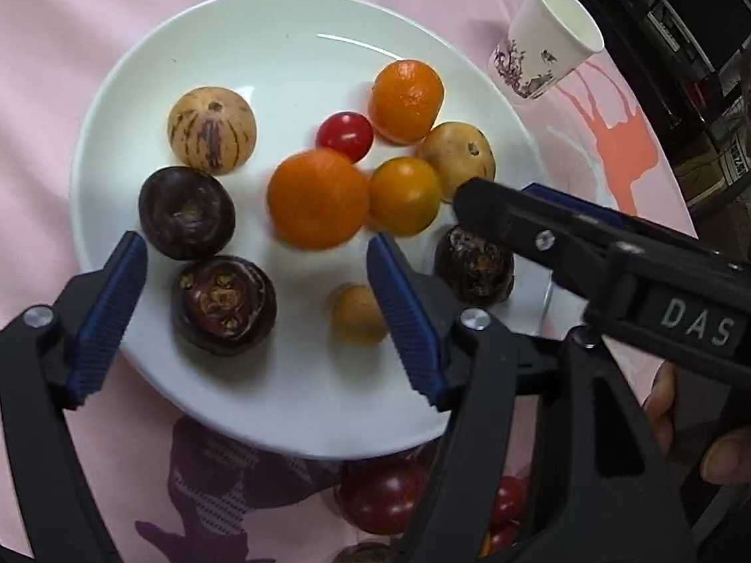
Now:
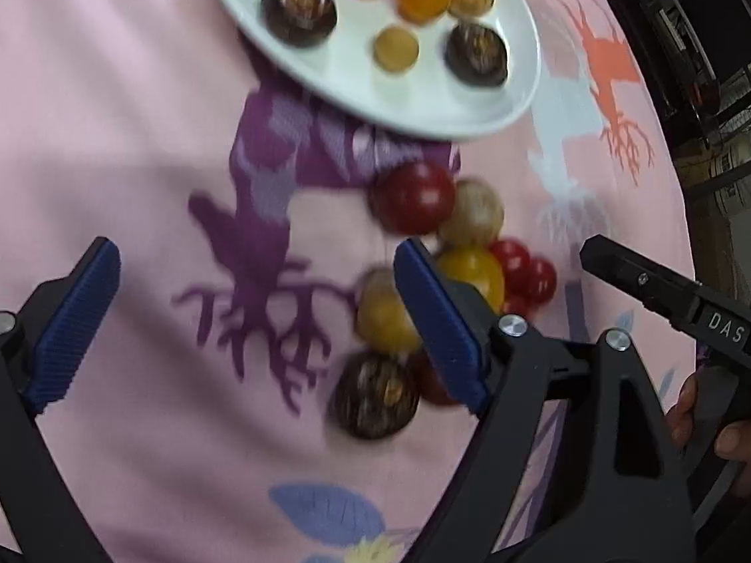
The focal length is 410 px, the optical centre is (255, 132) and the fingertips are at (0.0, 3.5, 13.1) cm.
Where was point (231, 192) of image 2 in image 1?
[176, 517]
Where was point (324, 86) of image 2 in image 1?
[266, 435]
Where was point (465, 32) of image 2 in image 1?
[459, 247]
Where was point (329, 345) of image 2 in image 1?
out of view
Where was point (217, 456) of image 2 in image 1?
out of view
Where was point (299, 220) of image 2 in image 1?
[256, 530]
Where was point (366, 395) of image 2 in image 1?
out of view
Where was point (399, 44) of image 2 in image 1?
[364, 324]
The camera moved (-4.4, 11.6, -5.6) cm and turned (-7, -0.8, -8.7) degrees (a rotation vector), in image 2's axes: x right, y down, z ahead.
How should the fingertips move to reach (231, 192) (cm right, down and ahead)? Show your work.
Match in image 1: (176, 517)
Lens distortion: too large to triangulate
Depth ≈ 19.0 cm
Right of the camera = (x - centre x) * depth / focal length = (231 - 255) * 19.0 / 410 = -1.1 cm
Down from the camera = (y - centre y) * depth / focal length = (192 - 132) * 19.0 / 410 = 2.8 cm
Offset = (right, down, depth) - fingertips = (-1.1, 2.8, 19.0) - (0.0, 3.5, 13.1) = (-1.1, -0.7, 5.9) cm
Between the fingers? no
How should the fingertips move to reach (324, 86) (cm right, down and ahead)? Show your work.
Match in image 1: (266, 435)
Lens distortion: too large to triangulate
Depth ≈ 18.5 cm
Right of the camera = (x - centre x) * depth / focal length = (324 - 255) * 18.5 / 410 = 3.1 cm
Down from the camera = (y - centre y) * depth / focal length = (86 - 132) * 18.5 / 410 = -2.1 cm
Offset = (right, down, depth) - fingertips = (3.1, -2.1, 18.5) - (0.0, 3.5, 13.1) = (3.1, -5.6, 5.4) cm
Between the fingers? no
